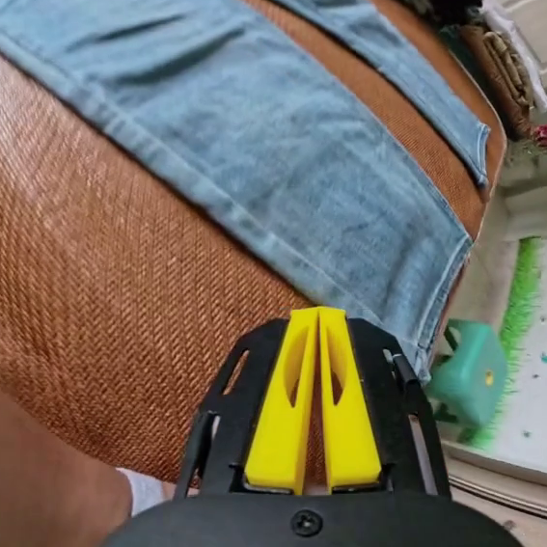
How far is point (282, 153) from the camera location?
8.39 inches

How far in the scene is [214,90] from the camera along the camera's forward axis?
0.20 meters

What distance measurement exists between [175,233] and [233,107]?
119mm

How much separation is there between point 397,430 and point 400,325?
0.607 feet

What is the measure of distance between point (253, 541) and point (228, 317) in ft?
0.47

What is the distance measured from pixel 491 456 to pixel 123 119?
1.35 m

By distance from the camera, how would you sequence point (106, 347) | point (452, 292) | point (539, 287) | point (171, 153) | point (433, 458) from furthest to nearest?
point (539, 287)
point (452, 292)
point (171, 153)
point (106, 347)
point (433, 458)

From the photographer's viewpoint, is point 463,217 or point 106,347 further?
point 463,217

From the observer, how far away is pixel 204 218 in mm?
186

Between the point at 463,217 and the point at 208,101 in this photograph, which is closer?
the point at 208,101

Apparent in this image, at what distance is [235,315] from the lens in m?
0.18

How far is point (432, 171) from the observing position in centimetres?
31.8

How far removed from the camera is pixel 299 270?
0.19 m

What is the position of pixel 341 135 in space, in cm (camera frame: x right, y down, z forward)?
(6.1, -13.8, 24.6)

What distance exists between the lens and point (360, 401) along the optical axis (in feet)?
0.23

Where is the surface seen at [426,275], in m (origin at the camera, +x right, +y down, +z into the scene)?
(0.160, -0.002, 0.254)

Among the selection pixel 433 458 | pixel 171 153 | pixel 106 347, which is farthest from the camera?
pixel 171 153

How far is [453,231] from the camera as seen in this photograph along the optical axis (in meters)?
0.29

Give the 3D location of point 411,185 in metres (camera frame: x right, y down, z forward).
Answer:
(0.150, -0.104, 0.273)

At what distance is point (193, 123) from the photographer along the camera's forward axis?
192 millimetres

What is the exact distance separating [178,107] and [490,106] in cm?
81.6

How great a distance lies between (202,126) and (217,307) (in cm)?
13.6

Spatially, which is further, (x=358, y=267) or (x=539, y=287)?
(x=539, y=287)
